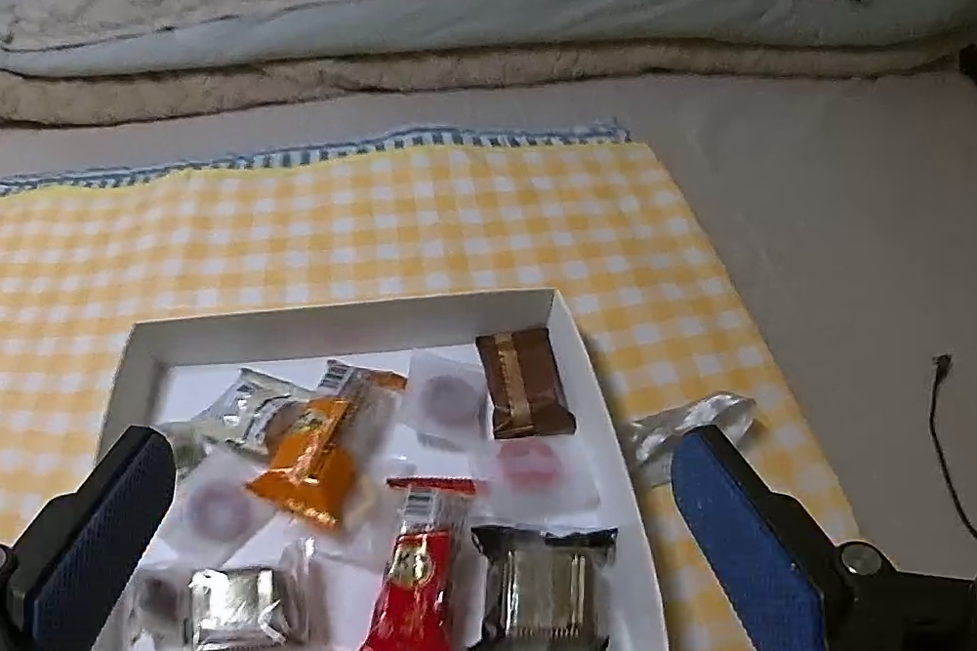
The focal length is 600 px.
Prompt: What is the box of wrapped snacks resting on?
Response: A yellow and white checked cloth

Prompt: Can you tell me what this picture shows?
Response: A gripper with two blue-padded fingers is over a shallow white box of individually wrapped snacks, which sits on a yellow and white checked cloth.

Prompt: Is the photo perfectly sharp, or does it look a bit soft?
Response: A bit soft and blurry

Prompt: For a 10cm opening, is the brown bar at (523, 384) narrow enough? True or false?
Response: True

